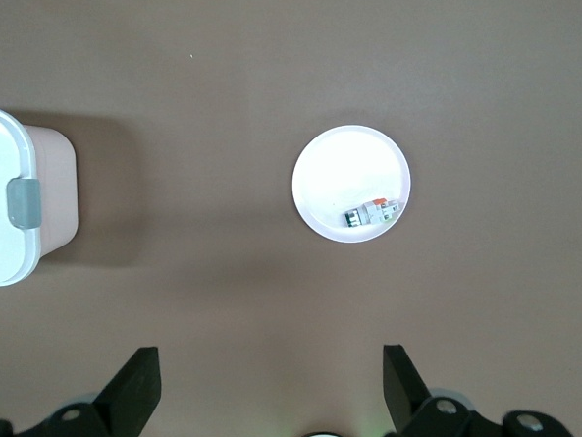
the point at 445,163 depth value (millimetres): 590
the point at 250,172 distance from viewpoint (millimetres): 615
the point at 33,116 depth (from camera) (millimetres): 623
